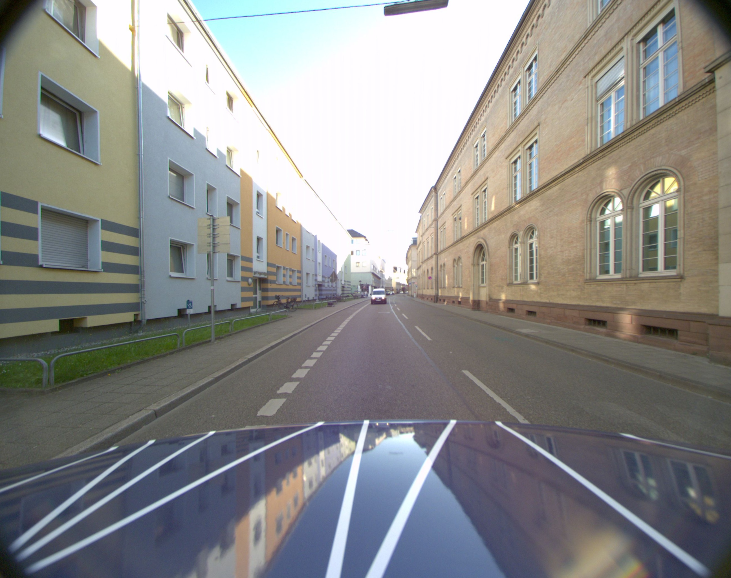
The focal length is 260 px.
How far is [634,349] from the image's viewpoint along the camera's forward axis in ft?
22.6

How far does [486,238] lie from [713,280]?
1207cm

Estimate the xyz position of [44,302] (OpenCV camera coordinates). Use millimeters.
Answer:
(-6954, 226, 5537)

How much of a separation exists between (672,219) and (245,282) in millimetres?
16223

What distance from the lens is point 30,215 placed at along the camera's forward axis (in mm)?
5305

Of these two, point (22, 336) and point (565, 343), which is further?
point (565, 343)

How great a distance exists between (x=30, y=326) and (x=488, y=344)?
11.3m

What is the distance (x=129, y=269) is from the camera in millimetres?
7531

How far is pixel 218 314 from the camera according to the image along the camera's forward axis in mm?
12000

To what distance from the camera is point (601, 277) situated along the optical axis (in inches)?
333

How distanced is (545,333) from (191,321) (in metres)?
13.6

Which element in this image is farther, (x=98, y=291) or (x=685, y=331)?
(x=98, y=291)

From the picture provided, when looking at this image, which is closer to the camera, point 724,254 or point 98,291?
point 724,254

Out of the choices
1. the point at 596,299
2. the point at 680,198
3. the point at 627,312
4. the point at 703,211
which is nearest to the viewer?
the point at 703,211

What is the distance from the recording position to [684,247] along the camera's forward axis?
19.4ft

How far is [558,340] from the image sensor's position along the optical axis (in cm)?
822

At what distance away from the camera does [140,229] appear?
7782 millimetres

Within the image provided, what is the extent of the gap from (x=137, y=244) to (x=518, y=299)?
1565 centimetres

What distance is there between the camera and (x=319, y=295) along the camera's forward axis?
31143mm

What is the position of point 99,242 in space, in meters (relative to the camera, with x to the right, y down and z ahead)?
(-6.98, -1.30, 6.71)

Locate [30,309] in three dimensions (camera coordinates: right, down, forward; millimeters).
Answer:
(-6949, 361, 5307)

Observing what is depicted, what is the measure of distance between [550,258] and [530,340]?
14.0ft

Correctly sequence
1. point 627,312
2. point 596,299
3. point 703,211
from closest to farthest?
1. point 703,211
2. point 627,312
3. point 596,299
